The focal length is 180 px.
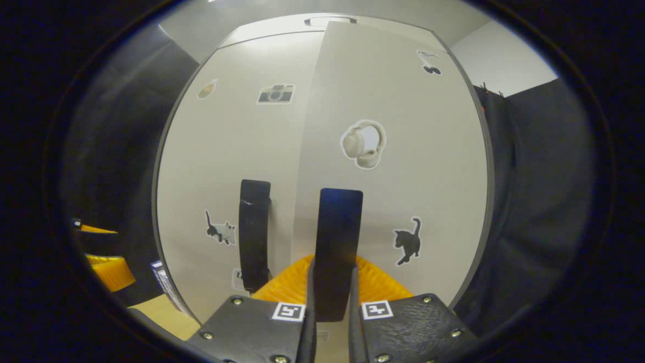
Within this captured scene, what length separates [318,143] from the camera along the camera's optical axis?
0.17 meters

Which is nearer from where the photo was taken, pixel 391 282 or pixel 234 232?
pixel 391 282

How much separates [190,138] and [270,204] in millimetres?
164

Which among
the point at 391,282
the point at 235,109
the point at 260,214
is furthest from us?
the point at 235,109

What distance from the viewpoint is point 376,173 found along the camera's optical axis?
0.16 meters

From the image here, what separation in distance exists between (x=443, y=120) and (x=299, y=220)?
8.36 inches

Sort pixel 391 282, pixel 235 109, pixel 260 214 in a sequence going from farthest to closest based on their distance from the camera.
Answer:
pixel 235 109 > pixel 260 214 > pixel 391 282

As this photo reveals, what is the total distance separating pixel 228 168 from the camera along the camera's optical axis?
18.2 centimetres

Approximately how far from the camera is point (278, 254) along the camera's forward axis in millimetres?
161

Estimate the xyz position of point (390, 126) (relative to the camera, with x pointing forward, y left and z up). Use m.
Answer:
(0.168, -0.072, 0.066)

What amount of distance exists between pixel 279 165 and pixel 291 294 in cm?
13.8

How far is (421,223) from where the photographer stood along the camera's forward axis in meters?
0.16

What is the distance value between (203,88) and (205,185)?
18.3 centimetres

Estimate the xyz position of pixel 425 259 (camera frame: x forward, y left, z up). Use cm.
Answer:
(15.3, -11.5, -9.9)

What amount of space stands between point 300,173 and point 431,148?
144 millimetres

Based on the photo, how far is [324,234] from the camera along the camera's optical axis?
118 millimetres

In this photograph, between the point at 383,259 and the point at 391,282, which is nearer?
the point at 391,282

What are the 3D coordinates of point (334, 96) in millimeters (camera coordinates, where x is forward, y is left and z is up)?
(173, -12, 107)

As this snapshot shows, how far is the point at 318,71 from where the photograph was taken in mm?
181

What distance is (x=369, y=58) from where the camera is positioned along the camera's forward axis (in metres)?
0.18

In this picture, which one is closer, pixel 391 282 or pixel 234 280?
pixel 391 282

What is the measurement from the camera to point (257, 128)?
7.35 inches

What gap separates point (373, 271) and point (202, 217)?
0.664 ft
